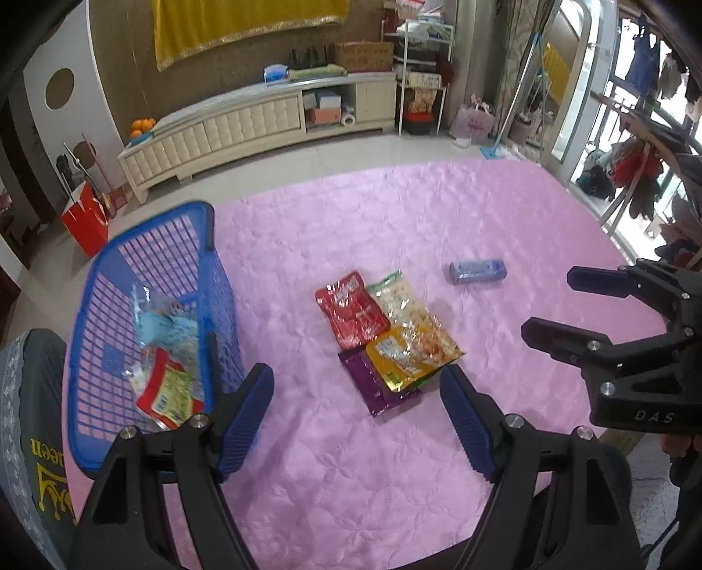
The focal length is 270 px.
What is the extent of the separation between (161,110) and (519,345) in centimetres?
203.4

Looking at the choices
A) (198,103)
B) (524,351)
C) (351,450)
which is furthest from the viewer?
(198,103)

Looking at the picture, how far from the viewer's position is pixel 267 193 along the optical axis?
17.22 inches

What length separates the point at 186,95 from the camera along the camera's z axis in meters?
1.07

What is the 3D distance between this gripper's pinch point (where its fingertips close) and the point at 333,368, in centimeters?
14.3

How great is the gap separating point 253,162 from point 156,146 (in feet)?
1.98

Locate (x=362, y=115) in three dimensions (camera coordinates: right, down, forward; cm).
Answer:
(4.4, -106.7, 135.7)

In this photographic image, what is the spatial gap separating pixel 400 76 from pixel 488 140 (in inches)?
29.24

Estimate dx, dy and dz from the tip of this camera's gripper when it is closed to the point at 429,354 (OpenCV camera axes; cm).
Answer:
(7.5, 2.6, 12.7)

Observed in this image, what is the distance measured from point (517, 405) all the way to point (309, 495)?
22.9cm

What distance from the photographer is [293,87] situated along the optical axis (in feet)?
3.51

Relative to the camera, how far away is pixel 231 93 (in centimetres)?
108.6

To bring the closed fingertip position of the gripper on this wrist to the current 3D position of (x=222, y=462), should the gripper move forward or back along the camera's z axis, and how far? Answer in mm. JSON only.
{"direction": "back", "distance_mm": 72}

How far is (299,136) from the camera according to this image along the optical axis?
1.33 m

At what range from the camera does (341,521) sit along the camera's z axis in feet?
0.58

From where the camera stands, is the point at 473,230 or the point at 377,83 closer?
the point at 473,230

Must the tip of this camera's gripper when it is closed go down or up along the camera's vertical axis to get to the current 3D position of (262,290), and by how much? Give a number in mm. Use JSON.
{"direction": "up", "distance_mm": 40}

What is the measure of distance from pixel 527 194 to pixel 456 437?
19.18 inches

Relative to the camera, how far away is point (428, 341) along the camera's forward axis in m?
0.27

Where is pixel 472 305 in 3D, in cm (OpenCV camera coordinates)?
(14.3, 1.4, 30.6)

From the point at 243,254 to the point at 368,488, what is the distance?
0.33 metres

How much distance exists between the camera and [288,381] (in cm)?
25.8

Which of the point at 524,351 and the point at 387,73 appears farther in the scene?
the point at 387,73

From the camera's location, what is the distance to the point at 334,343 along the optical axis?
0.926 ft

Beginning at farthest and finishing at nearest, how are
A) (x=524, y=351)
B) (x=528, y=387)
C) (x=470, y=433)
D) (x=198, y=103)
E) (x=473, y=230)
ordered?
(x=198, y=103)
(x=473, y=230)
(x=524, y=351)
(x=528, y=387)
(x=470, y=433)

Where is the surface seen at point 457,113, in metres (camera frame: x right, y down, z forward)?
(0.658, -1.158, 1.351)

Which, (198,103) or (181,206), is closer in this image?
(181,206)
